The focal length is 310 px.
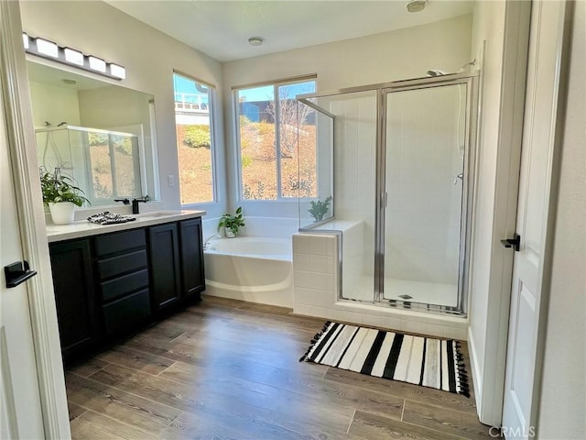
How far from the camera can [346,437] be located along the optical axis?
1477 millimetres

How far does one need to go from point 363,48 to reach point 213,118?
2.00 metres

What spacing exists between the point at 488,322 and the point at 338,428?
891 mm

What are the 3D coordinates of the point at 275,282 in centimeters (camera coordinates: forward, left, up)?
(307, 18, -62)

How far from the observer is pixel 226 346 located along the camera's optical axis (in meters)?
2.32

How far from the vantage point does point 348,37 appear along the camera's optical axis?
3369mm

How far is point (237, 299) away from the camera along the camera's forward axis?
3.24 m

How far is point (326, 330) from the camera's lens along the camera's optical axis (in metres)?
2.54

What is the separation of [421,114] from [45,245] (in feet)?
10.3

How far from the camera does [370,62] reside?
133 inches

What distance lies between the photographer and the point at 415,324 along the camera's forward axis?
8.11ft

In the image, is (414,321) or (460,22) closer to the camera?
(414,321)

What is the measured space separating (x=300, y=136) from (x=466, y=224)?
1.92m

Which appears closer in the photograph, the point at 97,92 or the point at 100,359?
the point at 100,359

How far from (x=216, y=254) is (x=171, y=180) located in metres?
0.97

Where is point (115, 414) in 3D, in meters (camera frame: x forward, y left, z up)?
(1.65, 0.94, -1.03)

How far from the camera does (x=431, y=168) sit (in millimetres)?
3162

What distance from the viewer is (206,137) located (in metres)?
3.97

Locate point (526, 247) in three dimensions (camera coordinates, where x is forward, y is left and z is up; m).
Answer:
(1.25, -0.93, -0.11)

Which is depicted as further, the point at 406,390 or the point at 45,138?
the point at 45,138

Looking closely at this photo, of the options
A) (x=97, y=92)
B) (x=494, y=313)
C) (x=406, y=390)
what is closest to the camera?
(x=494, y=313)

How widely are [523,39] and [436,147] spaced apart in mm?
1915

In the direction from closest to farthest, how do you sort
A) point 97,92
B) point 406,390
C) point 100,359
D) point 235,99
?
point 406,390
point 100,359
point 97,92
point 235,99
